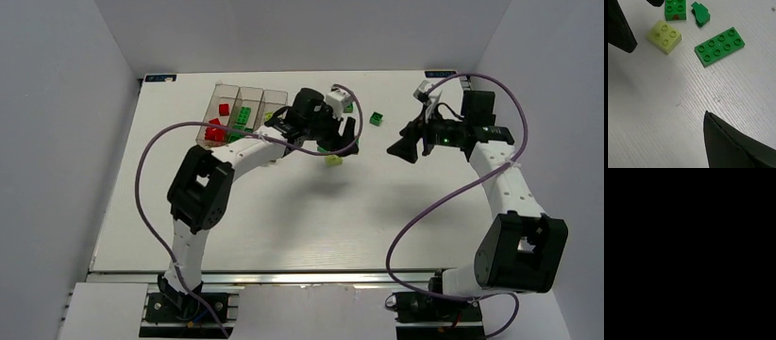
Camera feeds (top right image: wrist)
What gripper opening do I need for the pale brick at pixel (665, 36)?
I'd estimate 1.8 inches.
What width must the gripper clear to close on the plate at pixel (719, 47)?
The plate at pixel (719, 47): about 1.3 inches.
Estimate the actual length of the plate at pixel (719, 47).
Around 2.5 inches long.
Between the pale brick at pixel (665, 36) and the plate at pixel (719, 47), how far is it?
My estimate is 3.1 inches.
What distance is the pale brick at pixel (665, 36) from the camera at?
13.8 inches or so.
